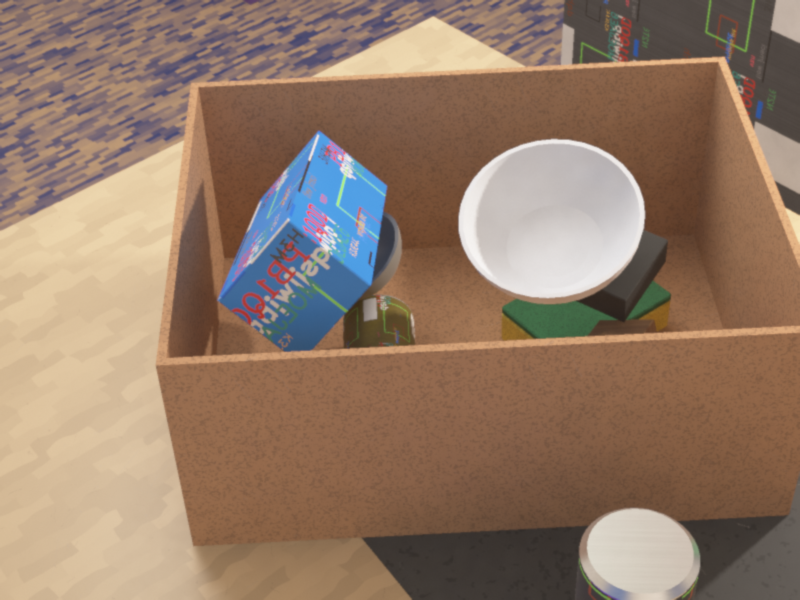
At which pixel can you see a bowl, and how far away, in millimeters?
(551, 221), 956 millimeters

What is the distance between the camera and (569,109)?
106.0 centimetres

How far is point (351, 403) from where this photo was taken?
842mm

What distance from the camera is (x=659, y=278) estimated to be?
1109mm

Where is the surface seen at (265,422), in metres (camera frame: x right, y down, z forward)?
(-0.082, 0.075, 0.850)

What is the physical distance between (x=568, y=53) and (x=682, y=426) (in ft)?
2.753

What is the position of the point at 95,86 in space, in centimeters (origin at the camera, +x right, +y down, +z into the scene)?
(-64.9, -45.5, 295.6)

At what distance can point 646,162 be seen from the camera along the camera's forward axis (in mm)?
1097

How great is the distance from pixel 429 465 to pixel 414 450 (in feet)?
0.058

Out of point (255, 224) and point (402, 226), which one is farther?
point (402, 226)

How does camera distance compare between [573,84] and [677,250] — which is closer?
[573,84]

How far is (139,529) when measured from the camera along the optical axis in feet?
3.088

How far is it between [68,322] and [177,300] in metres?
0.255

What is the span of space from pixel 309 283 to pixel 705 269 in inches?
15.90

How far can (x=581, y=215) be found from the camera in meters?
0.954

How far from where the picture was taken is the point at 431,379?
2.728 ft

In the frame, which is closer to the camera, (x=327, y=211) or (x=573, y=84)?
(x=327, y=211)

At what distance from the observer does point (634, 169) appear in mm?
1101
